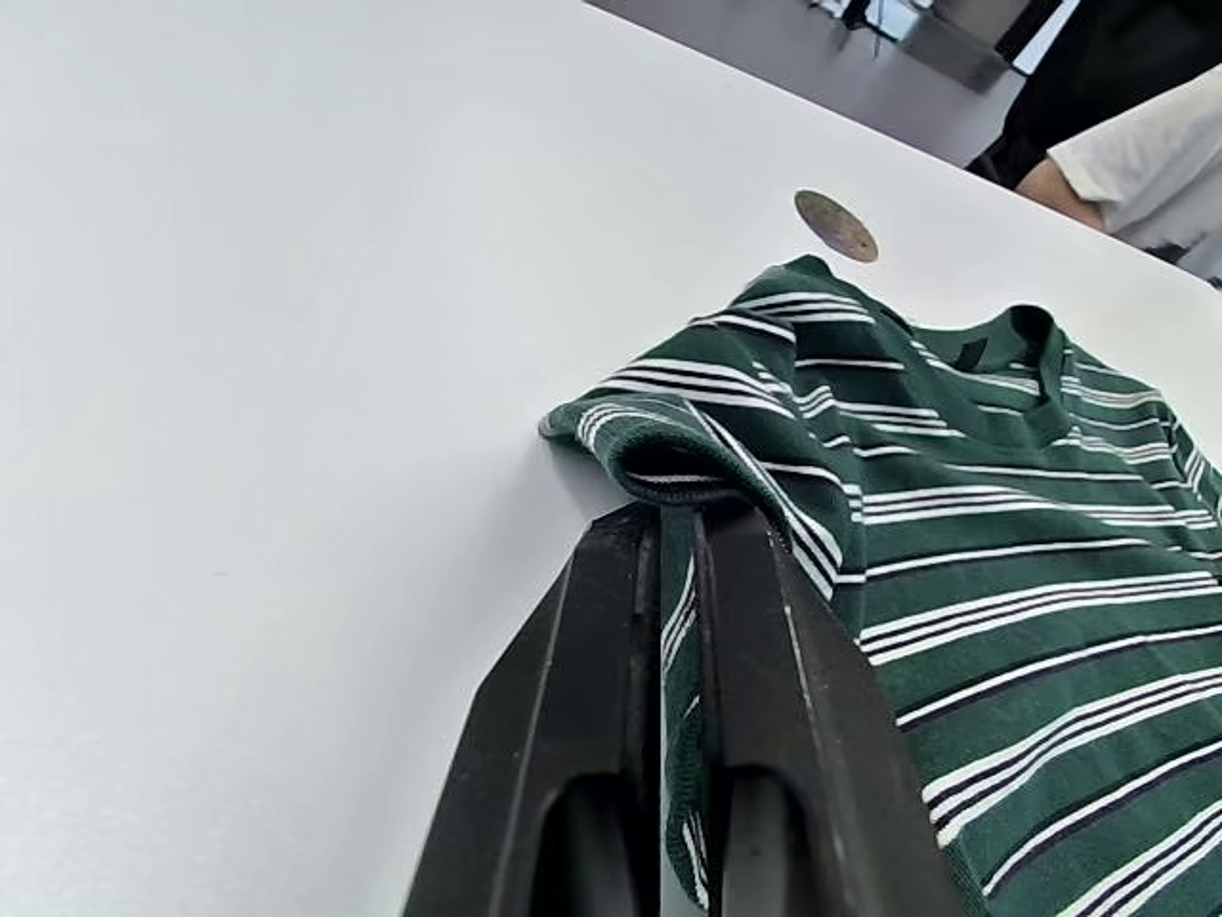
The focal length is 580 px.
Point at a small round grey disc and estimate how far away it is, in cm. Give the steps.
Pixel: (829, 220)
Edge pixels: (801, 191), (870, 260)
Size in the image = sqrt((870 - 801)**2 + (260 - 191)**2) = 98 px
True size ~ 5.5 cm
Distance from the camera = focal length * true size / size in the image = 580 * 5.5 / 98 = 32.6 cm
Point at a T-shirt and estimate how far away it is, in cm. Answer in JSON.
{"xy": [995, 501], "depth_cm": 22.0}
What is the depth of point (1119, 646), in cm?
20.1
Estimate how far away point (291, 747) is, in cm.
11.2
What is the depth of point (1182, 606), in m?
0.239
